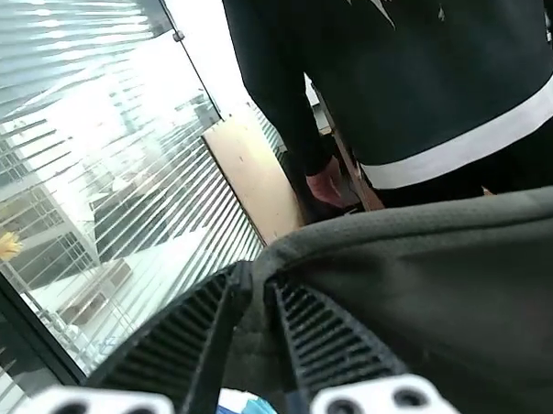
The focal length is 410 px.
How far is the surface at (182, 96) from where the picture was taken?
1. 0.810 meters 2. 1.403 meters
2. 1.403 meters
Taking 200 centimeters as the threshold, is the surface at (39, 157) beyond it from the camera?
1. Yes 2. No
2. No
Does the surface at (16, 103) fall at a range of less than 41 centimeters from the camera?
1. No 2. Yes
1. No
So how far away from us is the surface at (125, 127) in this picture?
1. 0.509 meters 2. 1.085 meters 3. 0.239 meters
2. 1.085 meters
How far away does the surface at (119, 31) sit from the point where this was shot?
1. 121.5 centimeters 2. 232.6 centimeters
1. 121.5 centimeters
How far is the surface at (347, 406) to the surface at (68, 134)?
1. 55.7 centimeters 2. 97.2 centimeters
2. 97.2 centimeters
